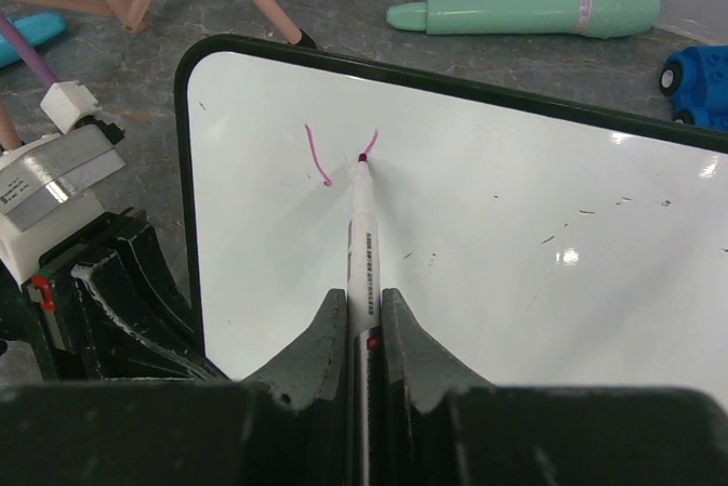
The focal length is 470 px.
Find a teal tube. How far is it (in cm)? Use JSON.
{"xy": [521, 11], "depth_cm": 41.2}
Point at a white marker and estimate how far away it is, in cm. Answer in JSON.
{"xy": [360, 233], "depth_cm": 14.3}
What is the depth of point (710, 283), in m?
0.178
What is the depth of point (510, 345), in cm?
21.3
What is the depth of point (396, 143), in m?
0.178
